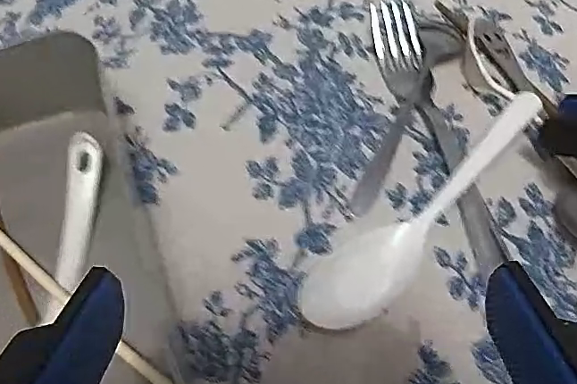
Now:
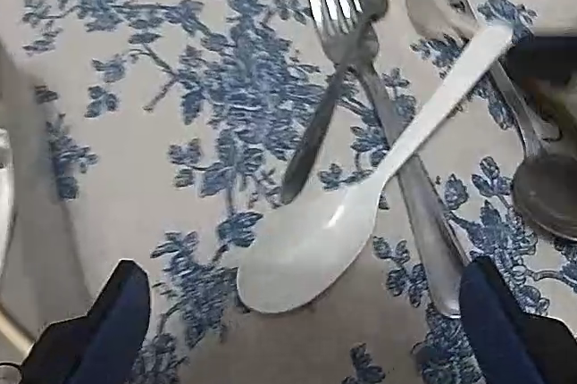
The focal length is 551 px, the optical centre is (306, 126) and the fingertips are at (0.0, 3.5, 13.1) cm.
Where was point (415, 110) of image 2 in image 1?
[470, 144]
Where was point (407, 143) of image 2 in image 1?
[465, 174]
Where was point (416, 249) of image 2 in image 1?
[474, 260]
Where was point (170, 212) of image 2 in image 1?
[250, 221]
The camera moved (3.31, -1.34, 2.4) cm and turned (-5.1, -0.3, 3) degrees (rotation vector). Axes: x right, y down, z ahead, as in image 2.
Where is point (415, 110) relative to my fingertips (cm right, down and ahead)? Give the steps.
Match in image 1: (470, 144)
Lens distortion: small
Without the rotation = (470, 144) rotated by (5.1, 0.3, -3) degrees = (473, 86)
Shift in x = 473 − 415 = 58 px
Pixels from centre = 473 − 306 = 167 px
Depth = (focal length × move right − pixels from centre × move ahead) / shift = (551 × 3.31 − 167 × 2.4) / 58 = (1823.81 − 400.8) / 58 = 1423.01 / 58 = 24.5 cm
Right of the camera = (x − centre x) × depth / focal length = (415 − 306) × 24.5 / 551 = 4.8 cm
Down from the camera = (y − centre y) × depth / focal length = (110 − 126) × 24.5 / 551 = -0.7 cm
From the fingertips = (right, down, depth) − fingertips = (4.8, -0.7, 24.5) − (0.0, 3.5, 13.1) = (4.8, -4.2, 11.4) cm
Would the fingertips close on that exact spot? no
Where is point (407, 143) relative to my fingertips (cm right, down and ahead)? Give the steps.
Match in image 1: (465, 174)
Lens distortion: small
Without the rotation = (465, 174) rotated by (5.1, 0.3, -3) degrees = (469, 116)
Shift in x = 469 − 407 = 62 px
Pixels from centre = 469 − 306 = 163 px
Depth = (focal length × move right − pixels from centre × move ahead) / shift = (551 × 3.31 − 163 × 2.4) / 62 = (1823.81 − 391.2) / 62 = 1432.61 / 62 = 23.1 cm
Right of the camera = (x − centre x) × depth / focal length = (407 − 306) × 23.1 / 551 = 4.2 cm
Down from the camera = (y − centre y) × depth / focal length = (143 − 126) × 23.1 / 551 = 0.7 cm
From the fingertips = (right, down, depth) − fingertips = (4.2, 0.7, 23.1) − (0.0, 3.5, 13.1) = (4.2, -2.8, 10.0) cm
Would the fingertips close on that exact spot? no
